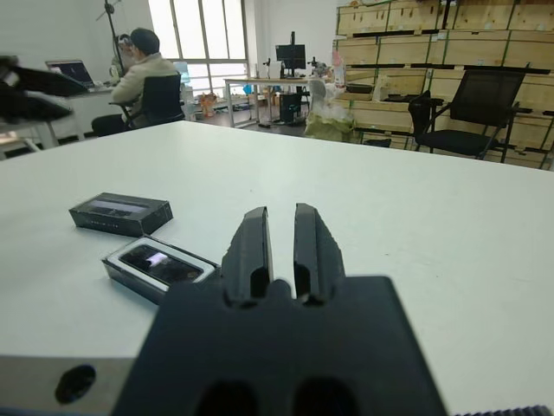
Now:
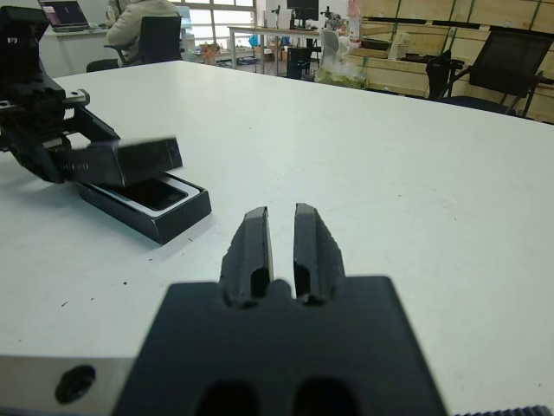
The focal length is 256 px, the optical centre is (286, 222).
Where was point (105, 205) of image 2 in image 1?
[126, 283]
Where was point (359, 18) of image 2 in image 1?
[343, 66]
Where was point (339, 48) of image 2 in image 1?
[327, 93]
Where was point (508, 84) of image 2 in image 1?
[487, 116]
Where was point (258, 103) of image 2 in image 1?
[255, 162]
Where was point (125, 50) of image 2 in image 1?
[129, 106]
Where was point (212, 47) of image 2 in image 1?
[209, 96]
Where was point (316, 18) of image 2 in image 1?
[304, 67]
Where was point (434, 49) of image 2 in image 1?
[415, 89]
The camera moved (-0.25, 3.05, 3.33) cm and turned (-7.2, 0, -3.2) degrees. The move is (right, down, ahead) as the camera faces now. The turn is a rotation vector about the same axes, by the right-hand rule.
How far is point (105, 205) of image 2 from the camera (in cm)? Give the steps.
Match in image 1: (126, 283)
Lens distortion: small
With the camera's turn undone = (126, 283) rotated by (7.2, 0, 3.2) degrees = (127, 241)
Shift in y = 241 - 205 = 36 px
Pixels from centre = 241 - 222 = 19 px
Depth = (focal length * move down - pixels from centre * move ahead) / shift = (256 * 3.05 - 19 * 3.33) / 36 = (780.8 - 63.27) / 36 = 717.53 / 36 = 19.9 cm
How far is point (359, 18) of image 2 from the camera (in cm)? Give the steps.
Match in image 1: (343, 66)
Lens distortion: small
With the camera's turn undone = (343, 66) rotated by (7.2, 0, 3.2) degrees = (359, 22)
Shift in y = 22 - 18 = 4 px, too small to triangulate
Depth by eye ≈ 244.7 cm
